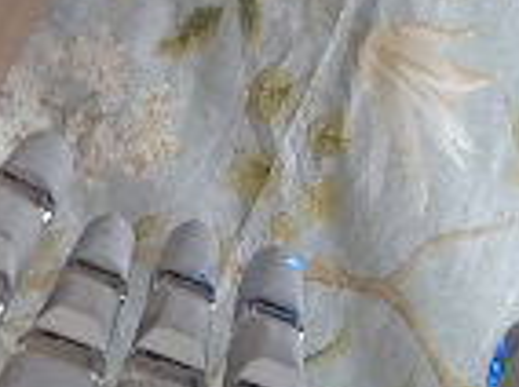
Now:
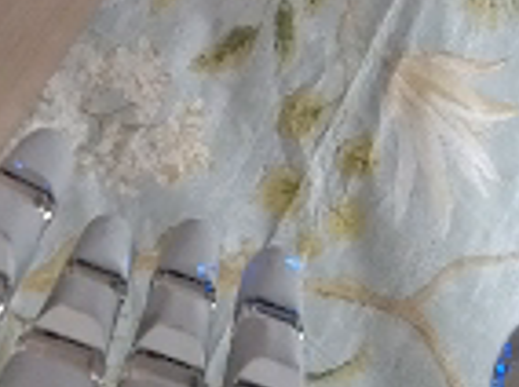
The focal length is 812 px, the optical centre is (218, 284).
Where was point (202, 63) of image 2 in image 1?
[166, 47]
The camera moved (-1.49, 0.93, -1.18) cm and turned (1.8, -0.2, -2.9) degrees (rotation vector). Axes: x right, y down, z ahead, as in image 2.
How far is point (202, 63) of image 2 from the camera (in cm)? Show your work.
In image 1: (166, 47)
Lens distortion: small, but non-square pixels can throw off triangulation
Depth ≈ 52.9 cm
